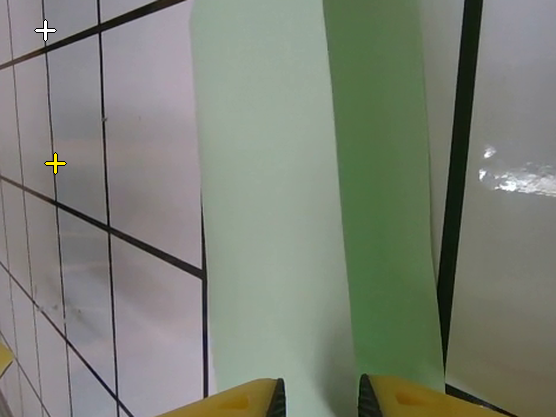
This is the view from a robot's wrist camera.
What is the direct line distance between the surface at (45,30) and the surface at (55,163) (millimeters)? 84
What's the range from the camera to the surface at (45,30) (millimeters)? 310
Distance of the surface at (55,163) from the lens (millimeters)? 321
